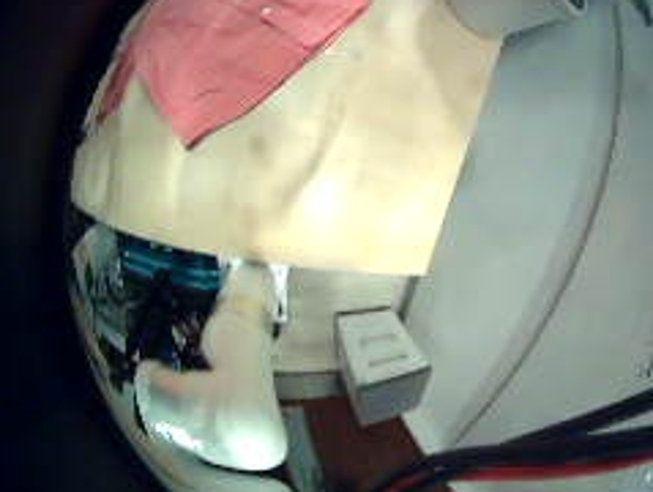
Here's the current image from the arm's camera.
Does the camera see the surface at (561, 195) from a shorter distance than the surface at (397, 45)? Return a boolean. false
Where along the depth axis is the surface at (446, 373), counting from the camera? Along the camera's viewing axis, the surface at (446, 373) is 34.0 in out.
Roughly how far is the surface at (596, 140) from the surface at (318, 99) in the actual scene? From the surface at (596, 140) to the surface at (318, 99) it is 31.7 in.
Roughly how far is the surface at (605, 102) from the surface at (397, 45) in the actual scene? The surface at (605, 102) and the surface at (397, 45) are 29.1 in apart.
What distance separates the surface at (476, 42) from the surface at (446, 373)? The estimated distance from the surface at (446, 373) to the surface at (476, 42) is 52.3 in.
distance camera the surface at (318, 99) The surface at (318, 99) is at a depth of 10.9 in.
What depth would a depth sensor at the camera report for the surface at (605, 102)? Measured from the camera, the surface at (605, 102) is 4.4 in away.
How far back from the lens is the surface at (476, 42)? The surface at (476, 42) appears at a camera distance of 8.3 in.
